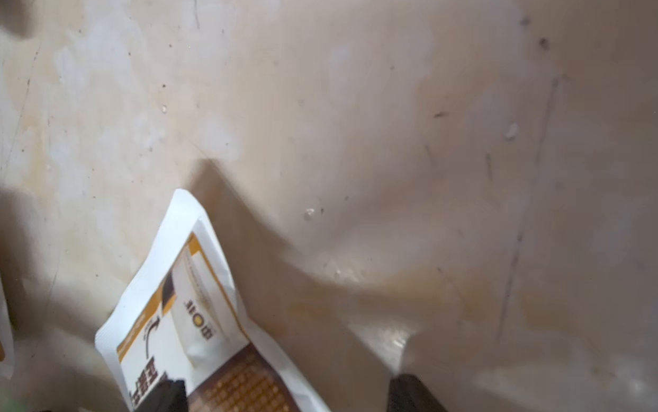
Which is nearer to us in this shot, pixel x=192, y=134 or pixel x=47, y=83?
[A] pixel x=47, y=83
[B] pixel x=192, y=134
[B] pixel x=192, y=134

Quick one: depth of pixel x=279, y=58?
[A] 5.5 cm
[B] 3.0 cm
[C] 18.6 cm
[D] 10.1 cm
[D] 10.1 cm

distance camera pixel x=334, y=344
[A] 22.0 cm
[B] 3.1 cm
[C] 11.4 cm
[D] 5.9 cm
[C] 11.4 cm

